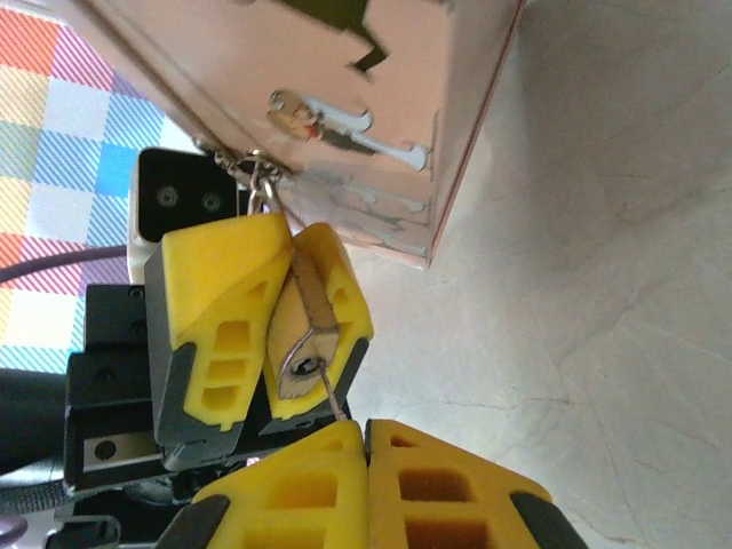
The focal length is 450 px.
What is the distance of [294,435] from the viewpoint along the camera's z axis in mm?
161

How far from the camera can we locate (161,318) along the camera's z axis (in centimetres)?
11.8

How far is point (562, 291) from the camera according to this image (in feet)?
0.691

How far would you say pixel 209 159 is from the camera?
19.5 centimetres

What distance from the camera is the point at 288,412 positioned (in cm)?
14.0

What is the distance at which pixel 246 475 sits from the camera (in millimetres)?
69

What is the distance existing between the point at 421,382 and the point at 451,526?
0.879 feet

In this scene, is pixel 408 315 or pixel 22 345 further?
pixel 22 345

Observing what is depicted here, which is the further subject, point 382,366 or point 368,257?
point 368,257

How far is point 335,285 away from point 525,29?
0.233 m

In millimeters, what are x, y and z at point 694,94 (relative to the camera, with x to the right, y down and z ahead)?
(123, -67, 164)

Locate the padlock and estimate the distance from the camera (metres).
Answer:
(300, 326), 0.104 metres

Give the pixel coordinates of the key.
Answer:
(328, 392)

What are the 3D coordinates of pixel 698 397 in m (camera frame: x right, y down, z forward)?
(0.113, 0.041, 0.149)

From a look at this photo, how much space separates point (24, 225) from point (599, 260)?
2.714 feet

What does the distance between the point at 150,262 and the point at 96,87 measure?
0.787 meters

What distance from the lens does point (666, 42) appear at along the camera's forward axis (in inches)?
6.99

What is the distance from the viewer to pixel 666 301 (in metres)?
0.164

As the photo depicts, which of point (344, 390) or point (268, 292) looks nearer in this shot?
point (268, 292)
